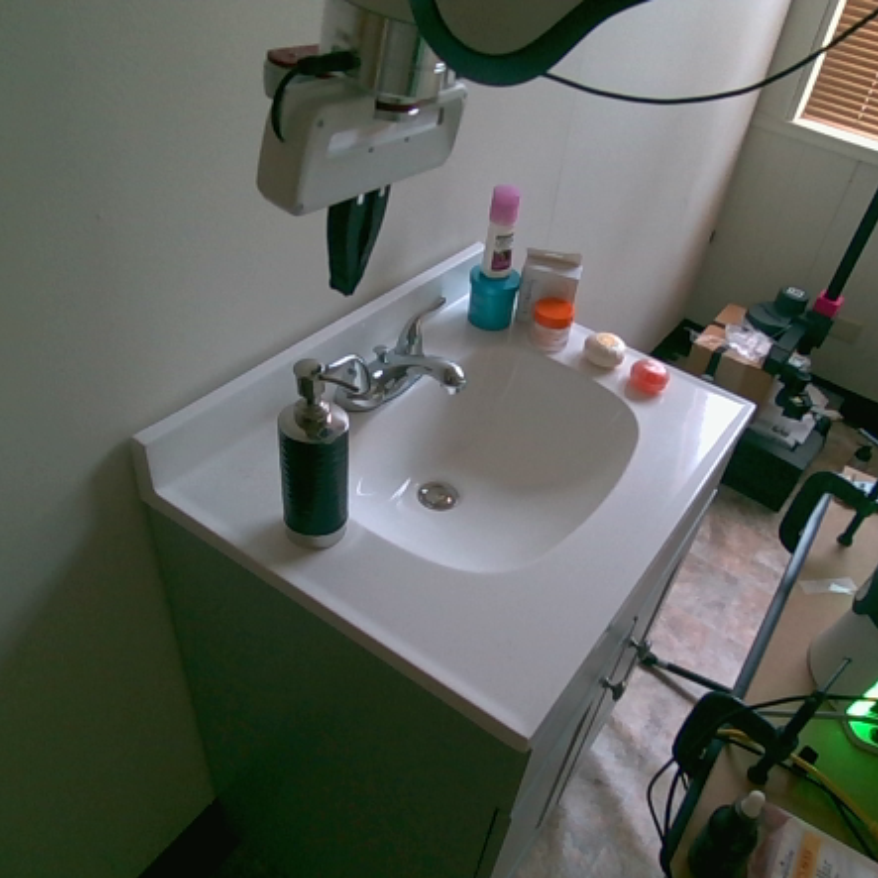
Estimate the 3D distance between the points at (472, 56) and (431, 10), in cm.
3.1
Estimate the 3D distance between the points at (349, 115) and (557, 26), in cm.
17.4
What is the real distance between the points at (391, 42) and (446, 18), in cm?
11.0
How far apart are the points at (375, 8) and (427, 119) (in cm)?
10.5
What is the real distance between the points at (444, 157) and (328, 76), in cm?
15.9
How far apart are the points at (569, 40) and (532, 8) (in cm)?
2.7
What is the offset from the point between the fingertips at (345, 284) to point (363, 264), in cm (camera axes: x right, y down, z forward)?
1.8, -1.3, -1.4
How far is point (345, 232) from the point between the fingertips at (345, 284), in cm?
5.6
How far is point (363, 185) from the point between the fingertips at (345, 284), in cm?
10.6
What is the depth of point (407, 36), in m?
0.504
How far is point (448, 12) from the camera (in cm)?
40.9
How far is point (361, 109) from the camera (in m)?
0.528
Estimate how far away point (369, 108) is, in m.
0.534
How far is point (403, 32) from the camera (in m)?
0.502
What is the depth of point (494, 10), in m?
0.400
